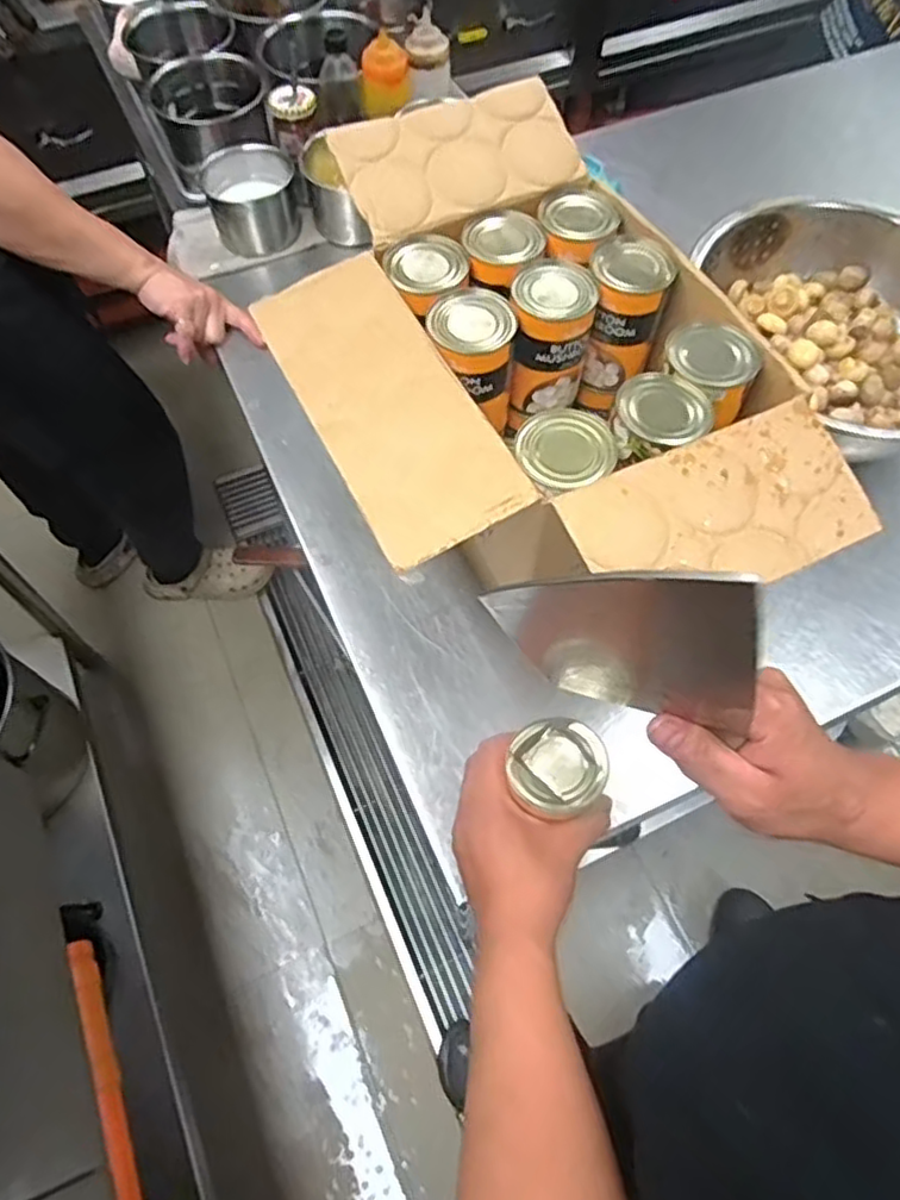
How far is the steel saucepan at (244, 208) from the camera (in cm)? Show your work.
Edges: (250, 143), (250, 259)
Actual size ≈ 14.8 cm
Size in pixels = 259 - 143 = 116 px
Focal length ≈ 740 px
Depth = focal length * actual size / size in pixels = 740 * 14.8 / 116 = 94.4 cm
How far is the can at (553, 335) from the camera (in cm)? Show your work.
Edges: (552, 259), (549, 410)
Actual size ≈ 13.3 cm
Size in pixels = sqrt((552 - 549)^2 + (410 - 259)^2) = 151 px
Depth = focal length * actual size / size in pixels = 740 * 13.3 / 151 = 65.2 cm
